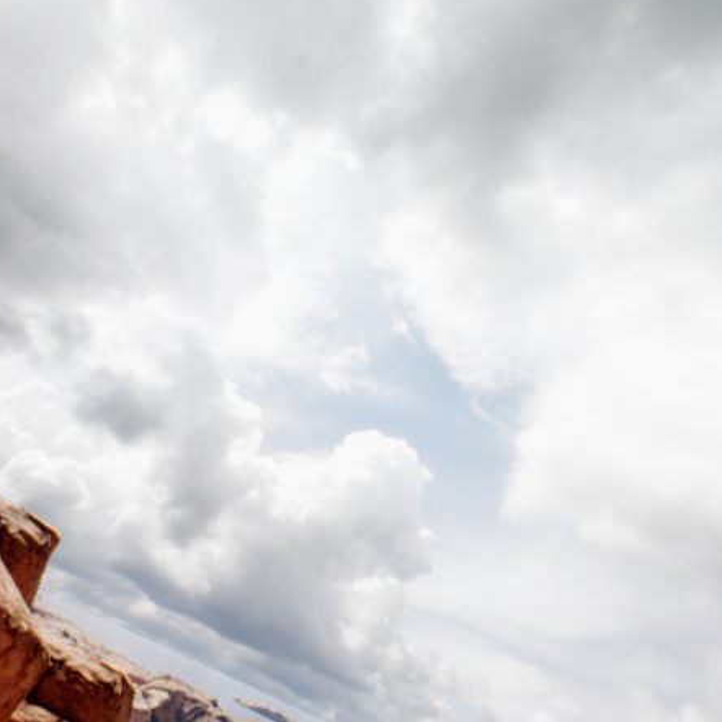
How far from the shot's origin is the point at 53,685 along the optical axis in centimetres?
3971

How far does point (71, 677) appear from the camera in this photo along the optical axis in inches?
1612

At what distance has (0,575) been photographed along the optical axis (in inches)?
1107

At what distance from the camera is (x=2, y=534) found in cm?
3229

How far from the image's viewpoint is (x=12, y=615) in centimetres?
2659

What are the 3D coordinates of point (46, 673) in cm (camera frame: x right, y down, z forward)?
(-2743, 2733, 3973)

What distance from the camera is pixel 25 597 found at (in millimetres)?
34055

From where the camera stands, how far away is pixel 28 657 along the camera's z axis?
88.7 feet

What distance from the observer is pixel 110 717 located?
42817mm

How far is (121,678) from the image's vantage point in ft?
153
